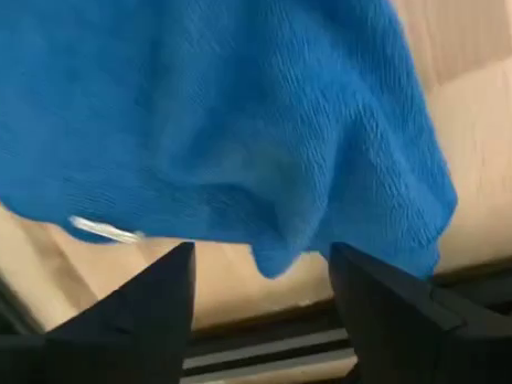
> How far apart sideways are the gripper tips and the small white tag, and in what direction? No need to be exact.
Left 8 cm
